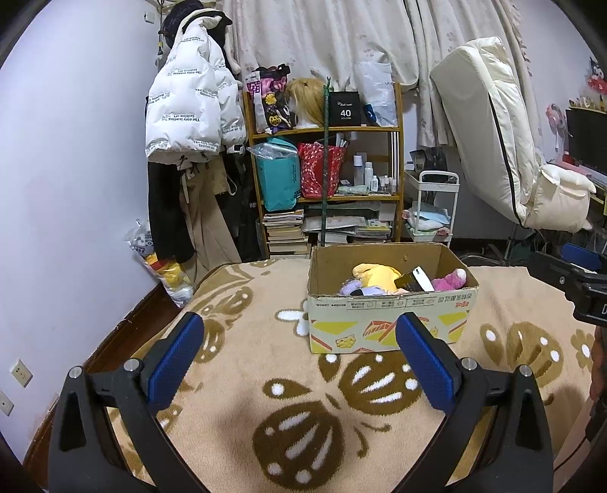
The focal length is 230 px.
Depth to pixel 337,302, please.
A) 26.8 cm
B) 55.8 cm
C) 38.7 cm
A
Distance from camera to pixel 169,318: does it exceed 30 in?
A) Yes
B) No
A
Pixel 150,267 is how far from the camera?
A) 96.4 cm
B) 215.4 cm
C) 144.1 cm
A
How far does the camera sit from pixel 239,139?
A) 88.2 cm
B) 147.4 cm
A
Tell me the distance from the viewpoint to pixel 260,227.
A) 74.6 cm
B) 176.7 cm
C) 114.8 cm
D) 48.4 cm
C
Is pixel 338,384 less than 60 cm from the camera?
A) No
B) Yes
B
